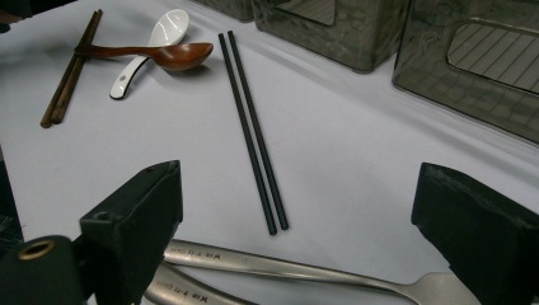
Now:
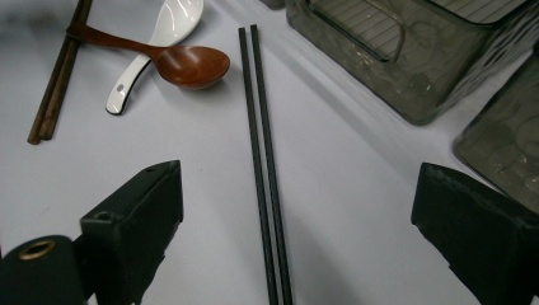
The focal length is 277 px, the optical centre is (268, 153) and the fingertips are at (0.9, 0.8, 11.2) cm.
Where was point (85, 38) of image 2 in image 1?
[90, 54]
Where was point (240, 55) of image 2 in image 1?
[221, 51]
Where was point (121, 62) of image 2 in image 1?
[121, 67]
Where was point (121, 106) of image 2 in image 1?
[123, 92]
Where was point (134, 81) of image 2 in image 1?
[133, 74]
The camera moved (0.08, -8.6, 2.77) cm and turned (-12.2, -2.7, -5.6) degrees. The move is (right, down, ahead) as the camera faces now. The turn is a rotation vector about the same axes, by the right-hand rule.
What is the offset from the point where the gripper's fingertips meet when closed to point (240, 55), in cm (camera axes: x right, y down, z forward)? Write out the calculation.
In image 1: (221, 51)
Lens distortion: small
With the camera's turn undone = (221, 51) rotated by (12.2, 2.7, 5.6) degrees = (244, -26)
Disparity in y = -26 - 55 = -81 px
Pixels from centre = -26 - 153 = -179 px
Depth = (focal length * move down - pixels from centre * move ahead) / disparity = (277 * (-8.6) - (-179) * 2.77) / (-81) = (-2382.2 - (-495.83)) / (-81) = -1886.37 / (-81) = 23.3 cm
Right of the camera = (x - centre x) * depth / focal length = (240 - 268) * 23.3 / 277 = -2.4 cm
Down from the camera = (y - centre y) * depth / focal length = (55 - 153) * 23.3 / 277 = -8.2 cm
From the fingertips = (right, down, depth) - fingertips = (-2.4, -8.2, 23.3) - (0.9, 0.8, 11.2) = (-3.3, -9.0, 12.1) cm
Between the fingers? no
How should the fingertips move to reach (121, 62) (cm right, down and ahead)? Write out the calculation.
In image 1: (121, 67)
Lens distortion: small
With the camera's turn undone = (121, 67) rotated by (12.2, 2.7, 5.6) degrees = (136, -15)
Disparity in y = -15 - 62 = -77 px
Pixels from centre = -15 - 153 = -168 px
Depth = (focal length * move down - pixels from centre * move ahead) / disparity = (277 * (-8.6) - (-168) * 2.77) / (-77) = (-2382.2 - (-465.36)) / (-77) = -1916.84 / (-77) = 24.9 cm
Right of the camera ≈ -13.4 cm
Down from the camera ≈ -8.3 cm
From the fingertips = (right, down, depth) - fingertips = (-13.4, -8.3, 24.9) - (0.9, 0.8, 11.2) = (-14.3, -9.1, 13.7) cm
Between the fingers? no
